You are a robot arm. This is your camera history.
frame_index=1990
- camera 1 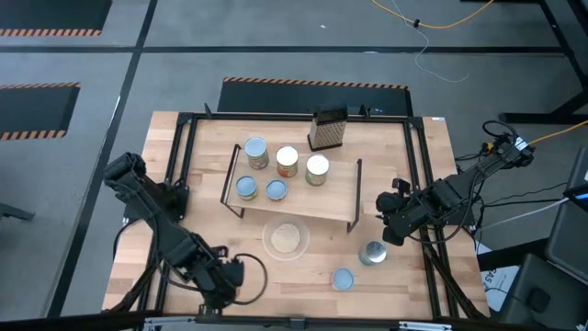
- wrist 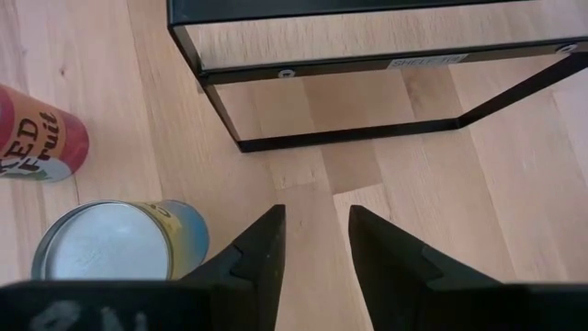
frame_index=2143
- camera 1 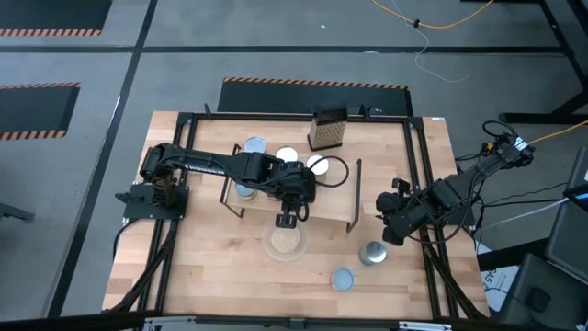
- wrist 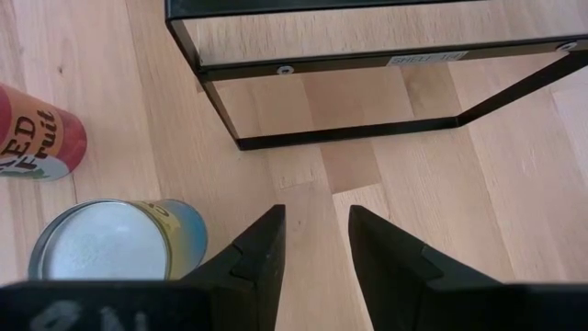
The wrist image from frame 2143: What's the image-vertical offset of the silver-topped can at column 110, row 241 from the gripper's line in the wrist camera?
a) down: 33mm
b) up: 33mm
a
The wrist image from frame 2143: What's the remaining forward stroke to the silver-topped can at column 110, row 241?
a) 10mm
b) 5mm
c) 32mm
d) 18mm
c
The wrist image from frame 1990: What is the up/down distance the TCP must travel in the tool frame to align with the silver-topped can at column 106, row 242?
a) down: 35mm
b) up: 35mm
a
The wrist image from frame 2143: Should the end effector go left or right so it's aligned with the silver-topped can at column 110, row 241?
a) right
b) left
b
